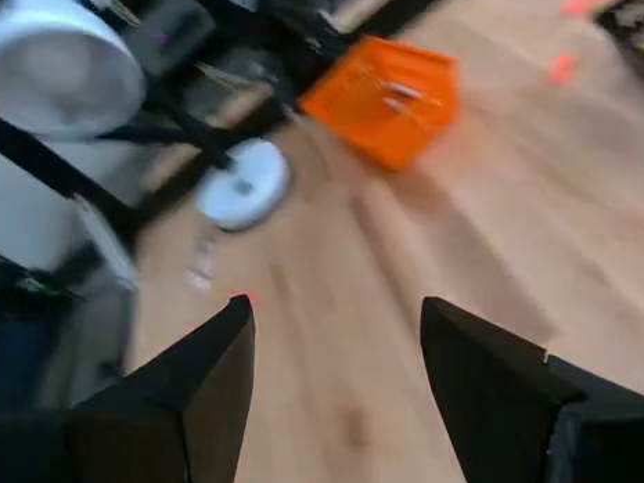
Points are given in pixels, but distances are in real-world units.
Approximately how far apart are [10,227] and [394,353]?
300.6 cm

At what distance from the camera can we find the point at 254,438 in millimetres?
369

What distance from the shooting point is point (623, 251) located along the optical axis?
0.29 m

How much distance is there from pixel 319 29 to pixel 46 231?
3.02m

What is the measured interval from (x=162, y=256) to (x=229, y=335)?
58.0cm

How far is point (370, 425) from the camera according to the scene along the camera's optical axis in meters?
0.32

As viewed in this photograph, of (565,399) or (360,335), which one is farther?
(360,335)

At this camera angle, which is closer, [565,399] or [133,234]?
[565,399]

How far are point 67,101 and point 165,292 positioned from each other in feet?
0.84

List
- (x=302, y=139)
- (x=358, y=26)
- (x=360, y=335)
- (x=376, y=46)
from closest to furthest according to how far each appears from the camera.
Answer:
(x=360, y=335)
(x=376, y=46)
(x=302, y=139)
(x=358, y=26)

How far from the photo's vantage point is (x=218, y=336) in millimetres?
79

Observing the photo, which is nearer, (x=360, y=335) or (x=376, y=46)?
(x=360, y=335)

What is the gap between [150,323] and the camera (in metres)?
0.55

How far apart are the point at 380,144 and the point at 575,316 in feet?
0.71

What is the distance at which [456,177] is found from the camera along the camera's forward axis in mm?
406

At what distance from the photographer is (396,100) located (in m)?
0.51

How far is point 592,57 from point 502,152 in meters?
0.11

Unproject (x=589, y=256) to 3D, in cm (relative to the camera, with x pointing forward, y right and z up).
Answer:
(30.4, 17.7, -1.0)

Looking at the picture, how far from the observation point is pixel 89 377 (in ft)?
6.64

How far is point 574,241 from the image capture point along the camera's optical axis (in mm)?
315

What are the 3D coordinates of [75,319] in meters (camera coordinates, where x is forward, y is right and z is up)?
(2.470, -1.398, -0.440)

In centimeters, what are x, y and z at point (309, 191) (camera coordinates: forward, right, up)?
(51.6, -1.5, 5.7)

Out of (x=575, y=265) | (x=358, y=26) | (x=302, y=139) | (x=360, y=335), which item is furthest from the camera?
(x=358, y=26)
